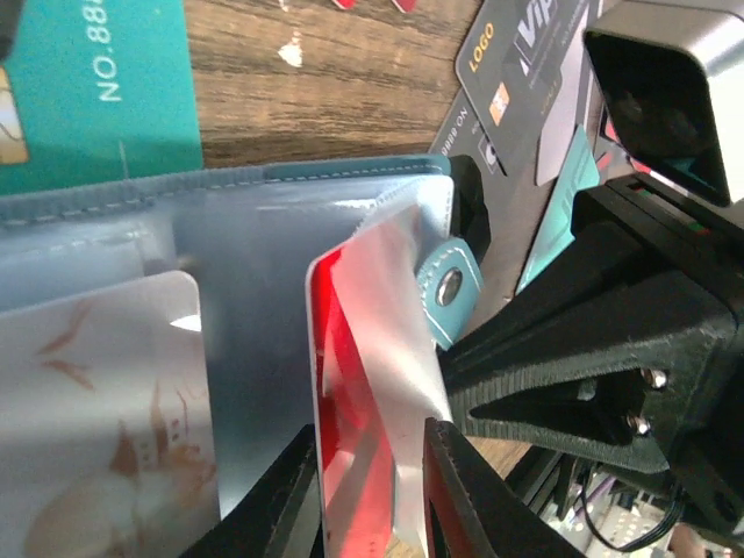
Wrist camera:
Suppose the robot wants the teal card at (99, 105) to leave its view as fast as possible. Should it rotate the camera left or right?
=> Right.
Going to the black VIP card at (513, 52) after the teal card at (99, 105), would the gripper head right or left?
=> Right.
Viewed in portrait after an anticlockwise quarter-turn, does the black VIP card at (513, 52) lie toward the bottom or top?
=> Top.
